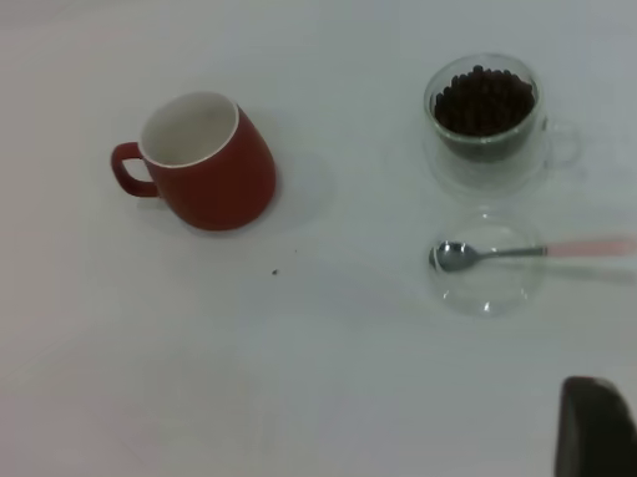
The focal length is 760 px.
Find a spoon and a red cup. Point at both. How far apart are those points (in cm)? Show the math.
Spoon: at (453, 257), depth ~ 57.0 cm
Red cup: at (208, 161), depth ~ 55.0 cm
Gap across the image ~ 19.2 cm
Depth gap = 57.0 - 55.0 = 2.0 cm
Distance = sqrt(gap across the image**2 + depth gap**2) = sqrt(19.2**2 + 2.0**2) = 19.3 cm
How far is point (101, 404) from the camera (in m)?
0.557
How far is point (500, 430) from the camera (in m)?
0.496
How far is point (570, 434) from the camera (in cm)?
10.6
